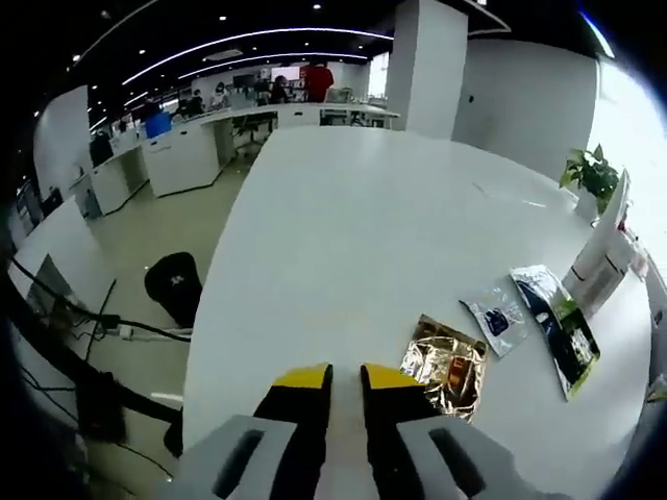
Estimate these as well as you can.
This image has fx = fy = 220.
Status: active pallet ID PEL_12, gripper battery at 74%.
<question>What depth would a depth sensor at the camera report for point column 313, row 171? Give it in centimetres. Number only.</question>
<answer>34.7</answer>
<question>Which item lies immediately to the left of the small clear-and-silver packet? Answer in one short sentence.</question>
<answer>A shiny gold packet lies to the left of it.</answer>
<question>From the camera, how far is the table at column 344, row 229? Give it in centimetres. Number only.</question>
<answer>22.9</answer>
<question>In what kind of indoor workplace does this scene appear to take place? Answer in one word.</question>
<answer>Office</answer>
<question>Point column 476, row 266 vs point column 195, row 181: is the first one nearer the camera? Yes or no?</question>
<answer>Yes.</answer>
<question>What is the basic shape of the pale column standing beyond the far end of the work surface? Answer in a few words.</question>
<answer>A tall rectangular pillar</answer>
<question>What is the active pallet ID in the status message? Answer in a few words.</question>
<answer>PEL_12</answer>
